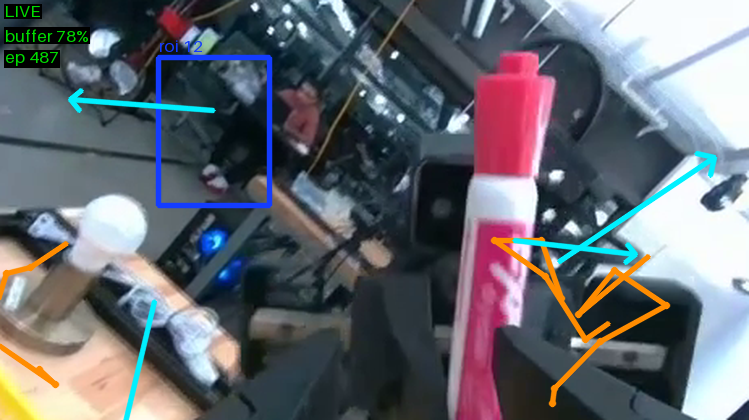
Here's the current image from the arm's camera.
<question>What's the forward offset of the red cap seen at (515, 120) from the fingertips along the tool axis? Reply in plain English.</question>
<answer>Around 1.3 in forward.</answer>
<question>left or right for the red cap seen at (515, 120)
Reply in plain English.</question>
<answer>Right.</answer>
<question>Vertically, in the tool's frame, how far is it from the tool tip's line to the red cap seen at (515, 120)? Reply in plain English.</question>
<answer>Roughly 1.8 in up.</answer>
